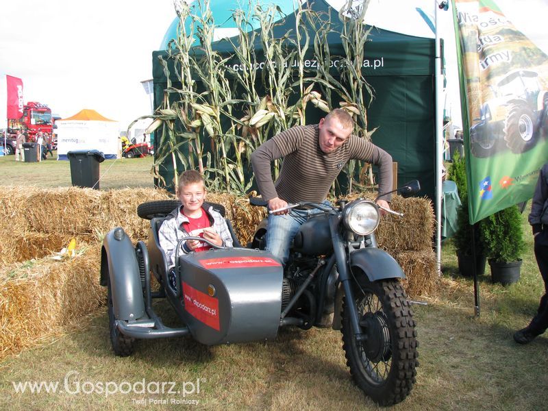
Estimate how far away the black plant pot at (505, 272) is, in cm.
526.2
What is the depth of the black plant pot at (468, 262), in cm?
560.5
